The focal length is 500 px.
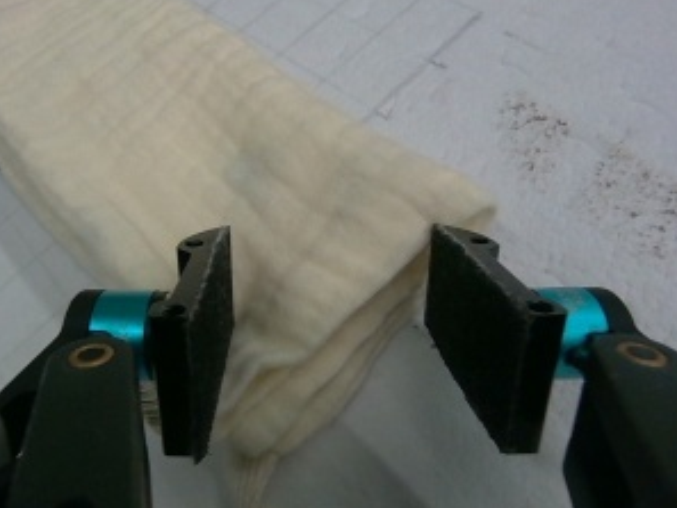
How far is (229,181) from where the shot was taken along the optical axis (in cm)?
13.1

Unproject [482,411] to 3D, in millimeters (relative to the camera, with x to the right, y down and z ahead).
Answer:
(22, 24, 79)

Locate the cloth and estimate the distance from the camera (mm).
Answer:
(140, 112), 151 mm

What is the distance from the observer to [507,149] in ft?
0.429

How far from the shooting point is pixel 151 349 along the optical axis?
0.226 ft

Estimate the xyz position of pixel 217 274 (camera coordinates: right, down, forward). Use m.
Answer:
(-0.022, 0.004, 0.089)

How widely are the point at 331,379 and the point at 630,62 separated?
0.116 meters

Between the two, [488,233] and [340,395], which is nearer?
[340,395]

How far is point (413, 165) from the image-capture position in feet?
0.386

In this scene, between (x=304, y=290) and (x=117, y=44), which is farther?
(x=117, y=44)

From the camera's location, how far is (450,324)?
0.091 meters

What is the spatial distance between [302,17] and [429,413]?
0.129 metres

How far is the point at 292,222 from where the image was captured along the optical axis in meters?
0.119

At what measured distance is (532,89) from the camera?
0.454 ft

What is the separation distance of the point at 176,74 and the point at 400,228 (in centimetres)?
9.8

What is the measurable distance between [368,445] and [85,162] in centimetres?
11.1

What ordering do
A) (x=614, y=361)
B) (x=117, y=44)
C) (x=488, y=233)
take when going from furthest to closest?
(x=117, y=44)
(x=488, y=233)
(x=614, y=361)

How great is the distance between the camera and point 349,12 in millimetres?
160
